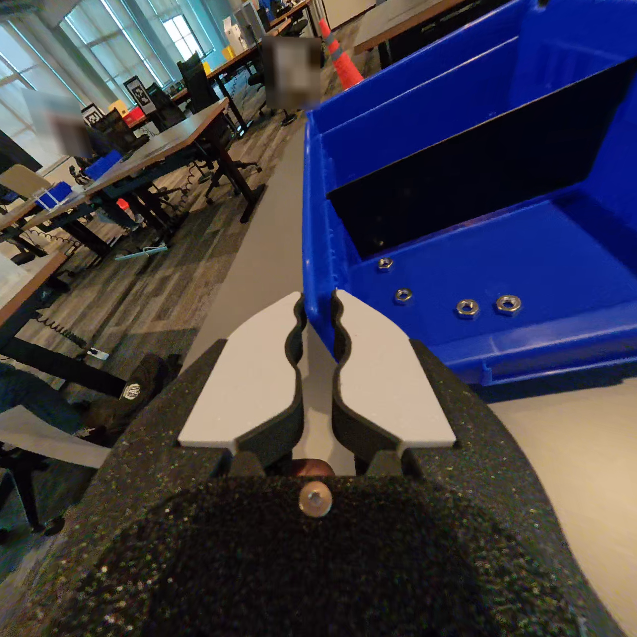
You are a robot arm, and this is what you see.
camera distance: the black divider near column 482, row 165 less than the orange cone near column 344, row 65?
Answer: Yep
So how far away from us is the spot at pixel column 452, row 210 in this picture?
Answer: 22.3 centimetres
What is the depth value of the blue plastic bin near column 517, row 248?
Answer: 20.5 centimetres
The spot at pixel column 139, row 263 — depth?
Answer: 273.6 centimetres
Depth reading at the spot at pixel column 143, row 306?
Answer: 215.3 centimetres
What's the distance to the spot at pixel column 176, row 114 from the camera position?
Answer: 317.8 centimetres
